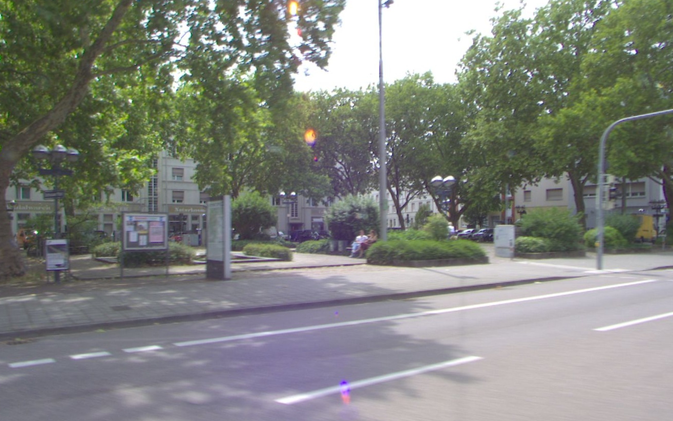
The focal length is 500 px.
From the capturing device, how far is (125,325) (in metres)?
8.76

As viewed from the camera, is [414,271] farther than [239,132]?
No

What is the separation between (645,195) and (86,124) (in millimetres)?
58500

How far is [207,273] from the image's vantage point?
57.2 feet

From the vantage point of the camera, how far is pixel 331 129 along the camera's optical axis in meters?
51.7

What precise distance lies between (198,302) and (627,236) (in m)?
28.3

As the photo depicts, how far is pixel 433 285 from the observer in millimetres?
14372

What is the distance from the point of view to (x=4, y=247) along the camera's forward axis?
15.1 m

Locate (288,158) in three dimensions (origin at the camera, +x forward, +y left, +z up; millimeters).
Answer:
(45929, 4430, 4577)

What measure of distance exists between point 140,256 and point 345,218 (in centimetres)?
1225

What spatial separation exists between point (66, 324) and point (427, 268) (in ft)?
43.9

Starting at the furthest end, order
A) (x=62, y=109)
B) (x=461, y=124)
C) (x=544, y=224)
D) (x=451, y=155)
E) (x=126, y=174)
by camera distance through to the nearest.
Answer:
(x=451, y=155) > (x=461, y=124) > (x=544, y=224) > (x=126, y=174) > (x=62, y=109)

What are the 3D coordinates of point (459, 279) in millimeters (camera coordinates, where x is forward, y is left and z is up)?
(15642, -3802, -2076)

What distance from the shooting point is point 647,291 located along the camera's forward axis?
1352 cm

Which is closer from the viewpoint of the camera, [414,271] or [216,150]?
[414,271]

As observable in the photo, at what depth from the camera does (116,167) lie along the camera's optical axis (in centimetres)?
2234

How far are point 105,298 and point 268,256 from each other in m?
12.6

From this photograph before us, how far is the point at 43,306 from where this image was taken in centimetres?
999

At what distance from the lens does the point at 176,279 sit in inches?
591

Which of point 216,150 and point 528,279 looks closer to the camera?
point 528,279

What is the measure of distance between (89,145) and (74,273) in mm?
7570

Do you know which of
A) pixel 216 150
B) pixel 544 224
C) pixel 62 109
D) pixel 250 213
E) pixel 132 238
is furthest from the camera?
pixel 250 213

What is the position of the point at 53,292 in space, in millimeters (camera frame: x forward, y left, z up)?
(12111, 6980, -1931)
